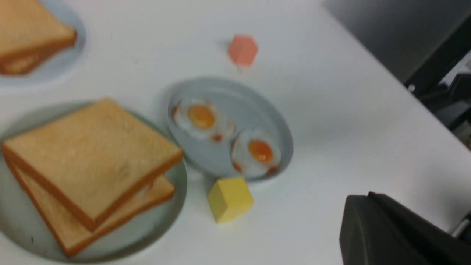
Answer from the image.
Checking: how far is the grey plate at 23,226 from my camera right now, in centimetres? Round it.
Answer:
About 28 cm.
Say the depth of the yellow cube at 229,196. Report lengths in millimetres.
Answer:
355 mm.
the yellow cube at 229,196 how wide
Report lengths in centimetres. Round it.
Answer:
It measures about 5 cm.
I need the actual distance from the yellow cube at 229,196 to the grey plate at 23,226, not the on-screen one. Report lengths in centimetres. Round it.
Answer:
About 19 cm apart.
